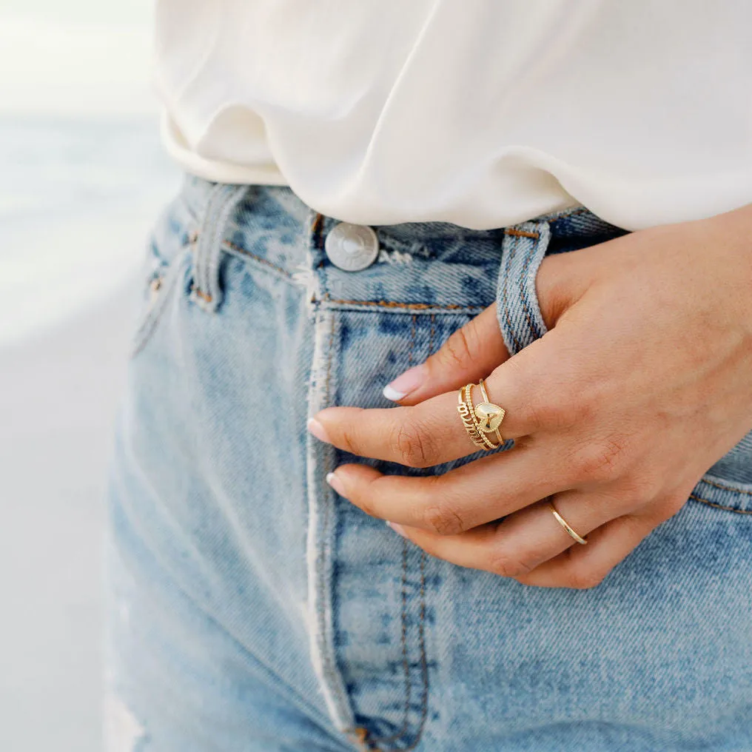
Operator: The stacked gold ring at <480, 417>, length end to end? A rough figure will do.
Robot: 2 centimetres
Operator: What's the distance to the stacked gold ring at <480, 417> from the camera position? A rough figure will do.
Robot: 32 centimetres
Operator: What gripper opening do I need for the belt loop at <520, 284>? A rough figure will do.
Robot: 1 centimetre
